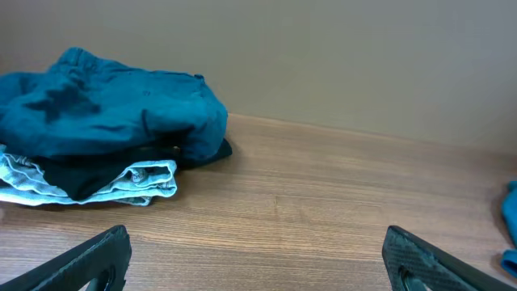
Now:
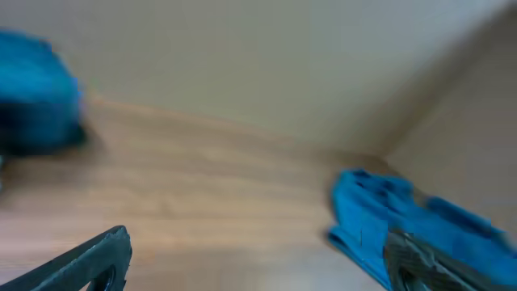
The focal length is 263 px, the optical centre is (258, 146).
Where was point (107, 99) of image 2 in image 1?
[242, 115]
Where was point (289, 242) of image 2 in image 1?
hidden
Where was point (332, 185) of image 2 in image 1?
[499, 196]
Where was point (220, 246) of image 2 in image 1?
[363, 260]
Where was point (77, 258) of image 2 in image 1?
on the gripper
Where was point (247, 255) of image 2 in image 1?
hidden
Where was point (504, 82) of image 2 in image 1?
out of view
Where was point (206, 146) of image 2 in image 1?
[334, 153]
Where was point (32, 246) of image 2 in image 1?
[203, 241]
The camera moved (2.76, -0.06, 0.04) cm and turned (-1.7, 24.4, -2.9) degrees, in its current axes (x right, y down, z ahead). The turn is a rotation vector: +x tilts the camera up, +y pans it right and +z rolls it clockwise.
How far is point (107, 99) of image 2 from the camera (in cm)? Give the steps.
Match in image 1: (242, 115)
Lens distortion: small
With the camera's turn undone = (242, 115) rotated by (1.7, -24.4, 2.9) degrees = (121, 98)
Parallax in x = 121 - 107 = 14 px
Pixels from centre = 121 - 258 = -137 px
Depth = (focal length * move right - pixels from centre * move ahead) / parallax = (263 * 2.76 - (-137) * 0.04) / 14 = (725.88 - (-5.48)) / 14 = 731.36 / 14 = 52.2 cm
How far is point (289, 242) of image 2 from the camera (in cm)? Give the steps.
Match in image 1: hidden, so can't triangulate
Depth by eye ≈ 39.4 cm
